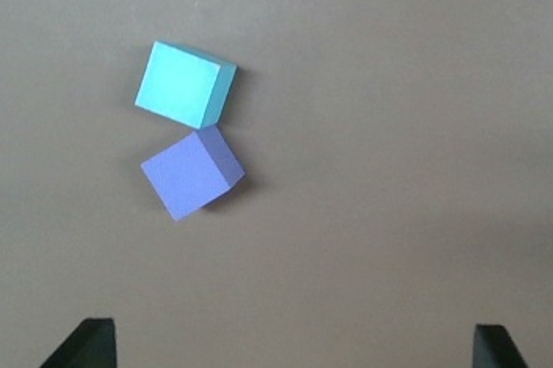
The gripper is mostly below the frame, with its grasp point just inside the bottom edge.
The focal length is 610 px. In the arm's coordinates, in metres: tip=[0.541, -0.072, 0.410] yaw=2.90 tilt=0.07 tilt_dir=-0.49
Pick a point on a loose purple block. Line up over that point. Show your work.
Loose purple block: pixel (191, 173)
Spot straight below the gripper: (355, 160)
Offset right in the picture ≈ -0.140 m
Offset up in the picture ≈ -0.001 m
Picture right, in the arm's axes = (cos(yaw), sin(yaw)) = (cos(2.90), sin(2.90)) = (-0.971, 0.239)
Picture up, in the arm's axes = (-sin(yaw), cos(yaw)) = (-0.239, -0.971)
Move = offset right × picture right + offset up × picture up = -0.140 × (-0.971, 0.239) + (-0.001) × (-0.239, -0.971) = (0.136, -0.032) m
Target = tip + move = (0.541, -0.072) + (0.136, -0.032) = (0.677, -0.104) m
Distance to move = √(0.136² + (-0.032)²) = 0.140 m
Lined up already (within 0.02 m)? 0.140 ≥ 0.02, so no
